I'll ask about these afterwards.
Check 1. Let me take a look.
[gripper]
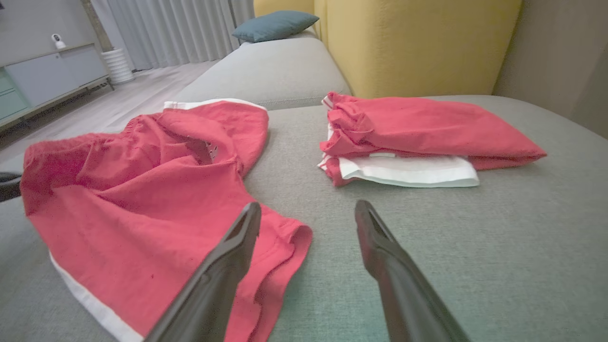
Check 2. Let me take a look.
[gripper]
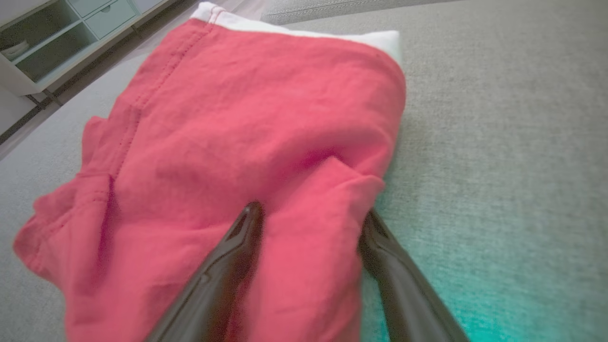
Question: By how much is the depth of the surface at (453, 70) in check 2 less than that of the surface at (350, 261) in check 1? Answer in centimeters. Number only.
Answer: 4.3

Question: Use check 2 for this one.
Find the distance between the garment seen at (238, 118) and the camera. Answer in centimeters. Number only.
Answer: 9.7

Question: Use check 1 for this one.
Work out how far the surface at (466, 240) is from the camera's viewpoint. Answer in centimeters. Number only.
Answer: 17.9

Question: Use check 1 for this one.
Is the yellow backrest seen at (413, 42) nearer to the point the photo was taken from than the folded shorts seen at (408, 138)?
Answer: No

